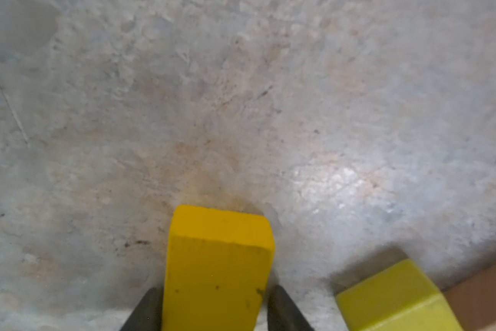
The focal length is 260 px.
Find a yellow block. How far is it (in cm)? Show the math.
Location: (218, 258)
Opposite edges: (164, 286), (263, 295)
Span in pixels = sqrt((263 - 164)^2 + (295 - 286)^2) = 99 px
Real span: about 2.8 cm
Depth = focal length * real span / span in pixels = 260 * 2.8 / 99 = 7.4 cm
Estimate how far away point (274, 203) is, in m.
0.08
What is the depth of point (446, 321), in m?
0.08
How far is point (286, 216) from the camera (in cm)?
8.0
